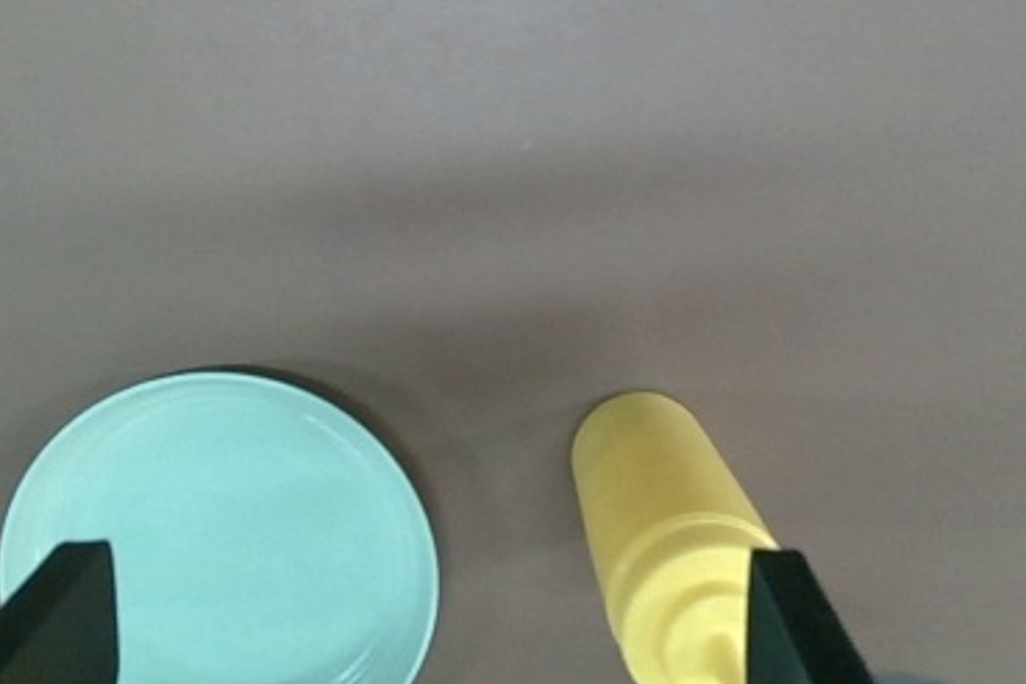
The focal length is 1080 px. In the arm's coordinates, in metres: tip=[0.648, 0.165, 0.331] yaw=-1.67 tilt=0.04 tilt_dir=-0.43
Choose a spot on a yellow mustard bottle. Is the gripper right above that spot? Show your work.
Yellow mustard bottle: at (677, 529)
Where the gripper would land: (473, 258)
Gap right in the image ≈ 0.070 m
Gap up in the image ≈ -0.073 m
Image right, in the arm's axes = (cos(yaw), sin(yaw)) = (cos(-1.67), sin(-1.67)) = (-0.099, -0.995)
Image up, in the arm's axes = (-sin(yaw), cos(yaw)) = (0.995, -0.099)
Move = gap right × image right + gap up × image up = 0.070 × (-0.099, -0.995) + (-0.073) × (0.995, -0.099) = (-0.080, -0.062) m
Goal = tip + move = (0.648, 0.165) + (-0.080, -0.062) = (0.568, 0.103) m
Length of the move = √((-0.080)² + (-0.062)²) = 0.101 m
Lined up (within 0.02 m)? 0.101 ≥ 0.02, so no
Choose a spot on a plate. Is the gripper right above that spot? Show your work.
Plate: at (268, 529)
Where the gripper would land: (473, 258)
Gap right in the image ≈ -0.097 m
Gap up in the image ≈ -0.125 m
Image right, in the arm's axes = (cos(yaw), sin(yaw)) = (cos(-1.67), sin(-1.67)) = (-0.099, -0.995)
Image up, in the arm's axes = (-sin(yaw), cos(yaw)) = (0.995, -0.099)
Move = gap right × image right + gap up × image up = -0.097 × (-0.099, -0.995) + (-0.125) × (0.995, -0.099) = (-0.115, 0.109) m
Goal = tip + move = (0.648, 0.165) + (-0.115, 0.109) = (0.533, 0.274) m
Length of the move = √((-0.115)² + 0.109²) = 0.158 m
Lined up (within 0.02 m)? 0.158 ≥ 0.02, so no
